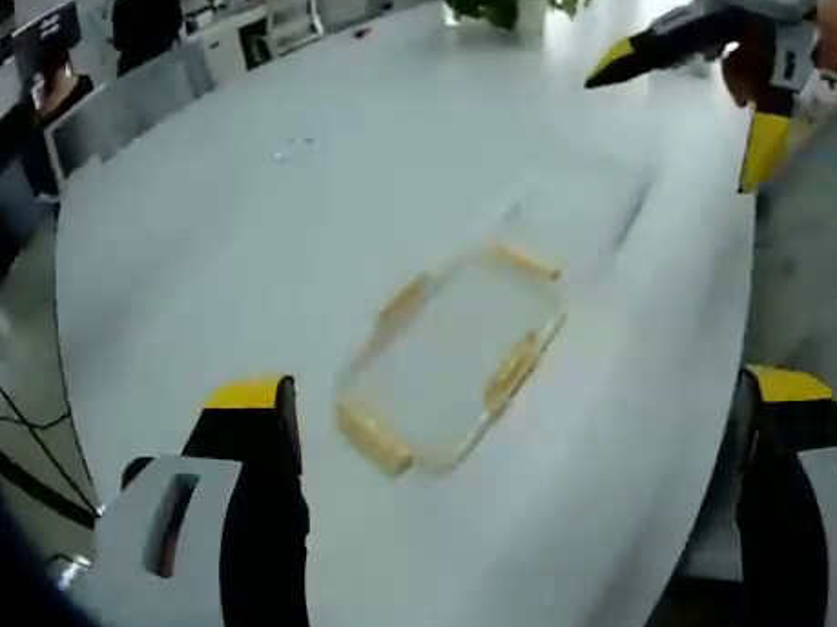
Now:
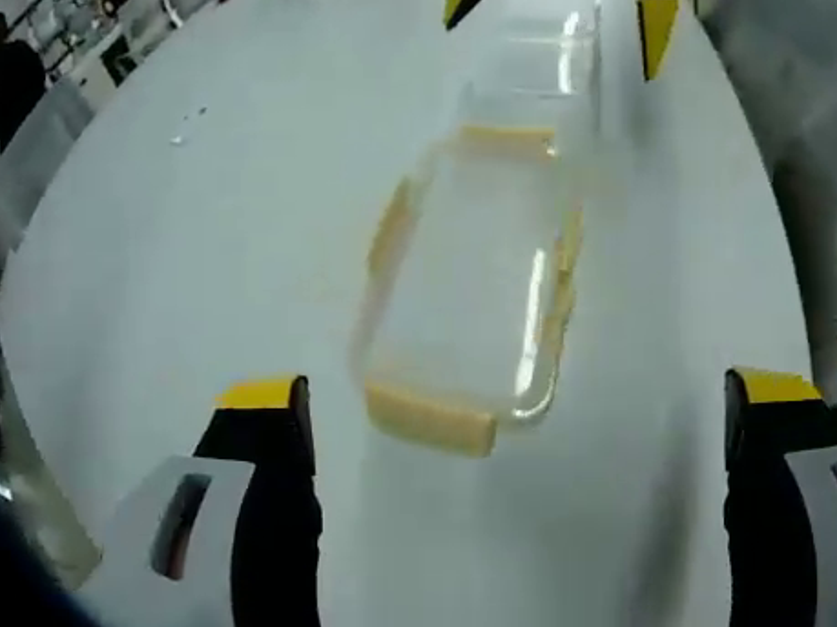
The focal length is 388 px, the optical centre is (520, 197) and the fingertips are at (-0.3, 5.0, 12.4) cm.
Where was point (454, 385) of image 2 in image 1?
[398, 426]
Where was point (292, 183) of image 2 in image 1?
[353, 234]
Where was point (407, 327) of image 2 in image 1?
[384, 380]
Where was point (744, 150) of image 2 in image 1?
[734, 320]
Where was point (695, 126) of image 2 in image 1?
[695, 294]
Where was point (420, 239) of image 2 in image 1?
[421, 322]
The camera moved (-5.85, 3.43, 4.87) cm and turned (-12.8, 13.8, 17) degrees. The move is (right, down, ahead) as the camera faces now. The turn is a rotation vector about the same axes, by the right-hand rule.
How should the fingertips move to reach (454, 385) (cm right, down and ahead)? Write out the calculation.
Match in image 1: (398, 426)
Lens distortion: large, but it has little effect on this depth
With the camera's turn undone = (398, 426) rotated by (12.8, -13.8, -17) degrees = (368, 373)
Shift in x = 368 - 454 = -86 px
Pixels from centre = 368 - 520 = -152 px
Depth = (focal length * move right - pixels from centre * move ahead) / shift = (388 * (-5.85) - (-152) * 4.87) / (-86) = (-2269.8 - (-740.24)) / (-86) = -1529.56 / (-86) = 17.8 cm
Right of the camera ~ -3.4 cm
Down from the camera ~ 9.5 cm
Offset = (right, down, depth) - fingertips = (-3.4, 9.5, 17.8) - (-0.3, 5.0, 12.4) = (-3.1, 4.5, 5.4) cm
Between the fingers? no
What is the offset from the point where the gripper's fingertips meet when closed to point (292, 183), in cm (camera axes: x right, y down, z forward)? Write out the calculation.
Match in image 1: (353, 234)
Lens distortion: too large to triangulate
Depth ~ 26.3 cm
Right of the camera ~ -17.6 cm
Down from the camera ~ -1.1 cm
Offset = (right, down, depth) - fingertips = (-17.6, -1.1, 26.3) - (-0.3, 5.0, 12.4) = (-17.3, -6.1, 13.9) cm
Between the fingers? no
